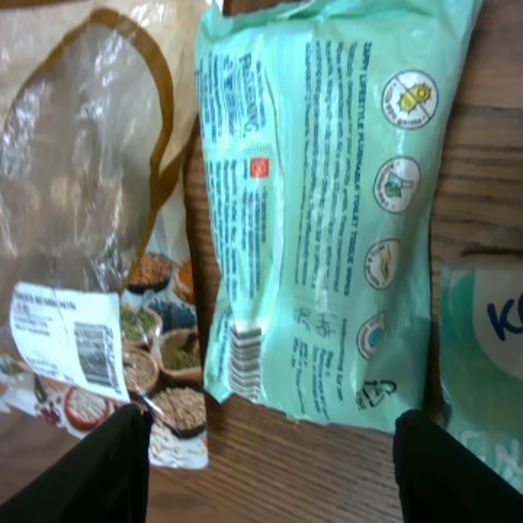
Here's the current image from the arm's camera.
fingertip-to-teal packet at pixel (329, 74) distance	8.2 cm
